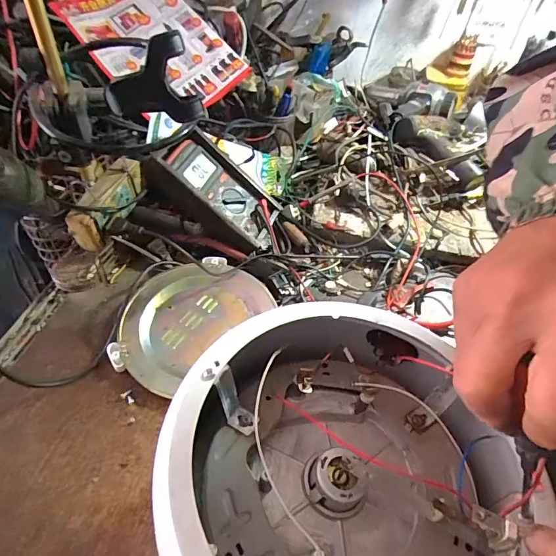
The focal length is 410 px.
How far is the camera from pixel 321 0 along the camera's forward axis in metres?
1.061

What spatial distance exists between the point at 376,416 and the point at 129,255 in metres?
0.461

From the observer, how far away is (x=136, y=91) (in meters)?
0.349

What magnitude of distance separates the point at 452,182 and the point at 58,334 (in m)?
0.695

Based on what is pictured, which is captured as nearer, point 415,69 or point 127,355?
point 127,355

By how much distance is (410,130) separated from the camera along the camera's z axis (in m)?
0.790

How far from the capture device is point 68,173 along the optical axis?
0.549 m

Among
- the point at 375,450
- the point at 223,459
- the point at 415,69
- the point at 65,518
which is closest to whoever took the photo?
the point at 223,459

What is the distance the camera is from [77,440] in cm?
46.4

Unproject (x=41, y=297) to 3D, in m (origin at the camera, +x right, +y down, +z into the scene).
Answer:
(-0.336, 0.028, 0.578)

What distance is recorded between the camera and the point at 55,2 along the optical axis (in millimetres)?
716

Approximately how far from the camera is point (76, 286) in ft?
1.911

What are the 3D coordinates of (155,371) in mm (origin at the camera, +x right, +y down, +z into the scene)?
(-149, 113, 493)

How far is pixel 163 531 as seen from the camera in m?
0.229

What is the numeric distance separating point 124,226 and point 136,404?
22.0 cm

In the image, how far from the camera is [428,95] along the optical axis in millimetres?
886

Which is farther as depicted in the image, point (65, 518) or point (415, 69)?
point (415, 69)

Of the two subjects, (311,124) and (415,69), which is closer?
(311,124)

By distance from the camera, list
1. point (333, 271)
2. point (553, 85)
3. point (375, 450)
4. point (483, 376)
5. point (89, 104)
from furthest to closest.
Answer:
point (333, 271)
point (89, 104)
point (375, 450)
point (553, 85)
point (483, 376)

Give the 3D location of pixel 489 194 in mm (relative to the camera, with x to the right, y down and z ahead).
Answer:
(132, -52, 255)

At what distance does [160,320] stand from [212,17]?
0.696 metres

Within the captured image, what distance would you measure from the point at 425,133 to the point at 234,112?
402 millimetres

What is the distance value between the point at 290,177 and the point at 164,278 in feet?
1.075
